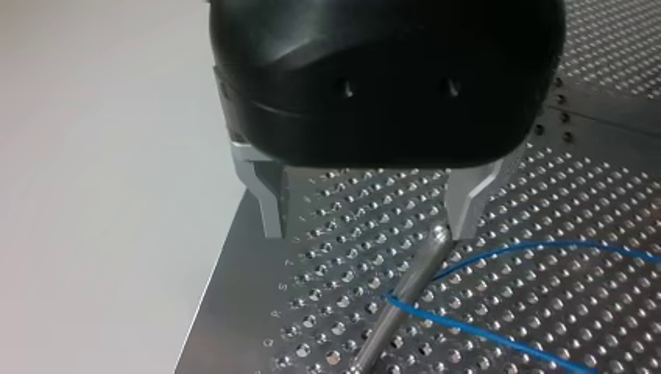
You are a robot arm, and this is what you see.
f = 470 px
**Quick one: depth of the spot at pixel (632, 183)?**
18.0 in, roughly.

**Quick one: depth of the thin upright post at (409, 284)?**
8.4 in, roughly.

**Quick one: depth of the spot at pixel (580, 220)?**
16.5 in, roughly.

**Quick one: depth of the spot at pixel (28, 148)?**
14.2 in, roughly.

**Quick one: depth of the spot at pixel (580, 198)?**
17.0 in, roughly.

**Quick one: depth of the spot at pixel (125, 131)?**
15.4 in, roughly.

